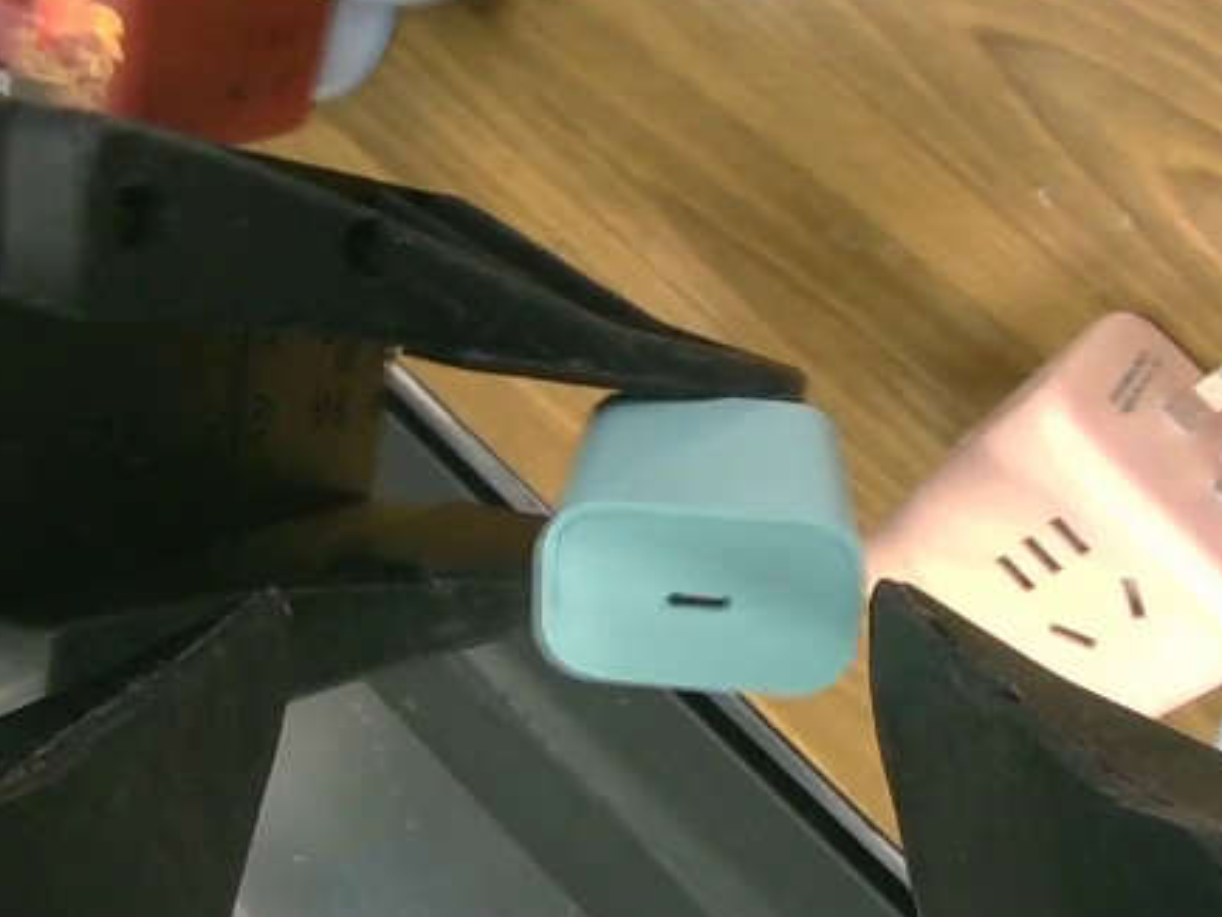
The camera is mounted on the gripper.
To pick up the teal plug, how wide is it across, in inches?
Answer: about 1.6 in
The teal plug located at column 701, row 562 to the pink adapter located at column 1133, row 534, how far, in inches?
Answer: about 3.1 in
Tell me which of the teal plug and the pink adapter is more distant from the lens.
Answer: the pink adapter
